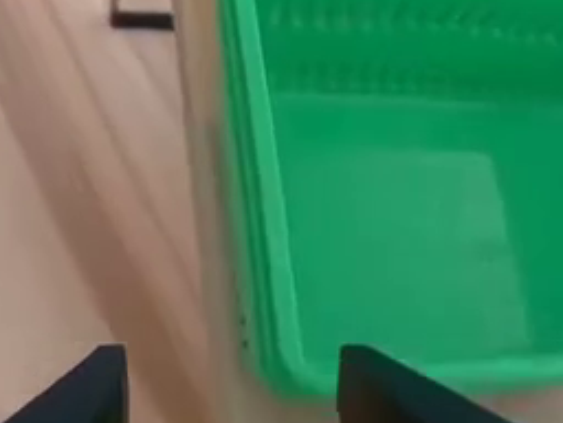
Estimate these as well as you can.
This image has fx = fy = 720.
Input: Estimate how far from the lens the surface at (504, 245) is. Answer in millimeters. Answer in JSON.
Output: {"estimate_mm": 259}
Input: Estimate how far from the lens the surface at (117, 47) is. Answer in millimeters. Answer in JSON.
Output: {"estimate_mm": 413}
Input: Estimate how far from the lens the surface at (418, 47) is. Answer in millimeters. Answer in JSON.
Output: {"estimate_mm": 238}
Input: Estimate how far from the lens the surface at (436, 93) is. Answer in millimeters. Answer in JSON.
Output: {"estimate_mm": 264}
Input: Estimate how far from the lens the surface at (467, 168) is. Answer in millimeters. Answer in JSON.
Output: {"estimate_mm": 266}
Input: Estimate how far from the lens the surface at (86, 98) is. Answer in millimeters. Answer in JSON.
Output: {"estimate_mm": 394}
